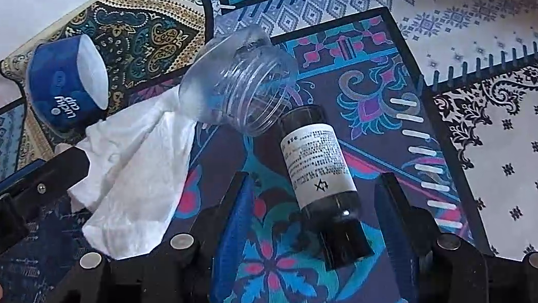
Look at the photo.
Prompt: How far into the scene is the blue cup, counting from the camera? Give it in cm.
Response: 16.1cm.

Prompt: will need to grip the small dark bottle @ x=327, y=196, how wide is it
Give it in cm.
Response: 2.5cm.

